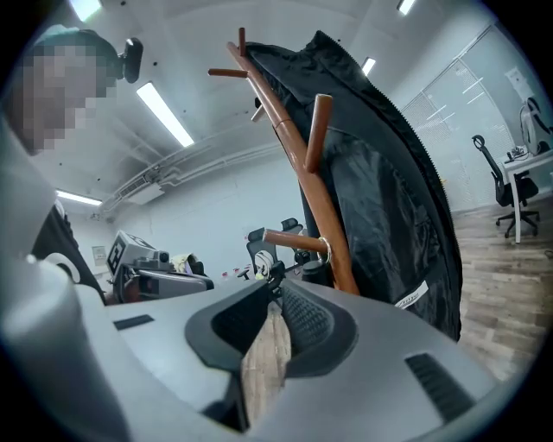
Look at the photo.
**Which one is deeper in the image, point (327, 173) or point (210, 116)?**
In terms of distance to the camera, between point (210, 116) and point (327, 173) the larger belongs to point (210, 116).

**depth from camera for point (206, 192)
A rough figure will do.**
From where the picture was taken, point (206, 192) is about 2.9 metres away.

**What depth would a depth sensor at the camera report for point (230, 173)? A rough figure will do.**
Measured from the camera, point (230, 173) is 3.0 metres away.

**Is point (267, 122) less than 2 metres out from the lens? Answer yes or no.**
No.

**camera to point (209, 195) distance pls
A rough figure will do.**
From the viewpoint of this photo, point (209, 195) is 2.9 metres away.

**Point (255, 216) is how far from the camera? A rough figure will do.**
Point (255, 216) appears at a camera distance of 2.9 metres.

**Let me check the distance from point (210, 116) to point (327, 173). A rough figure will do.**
The distance from point (210, 116) to point (327, 173) is 3.3 metres.

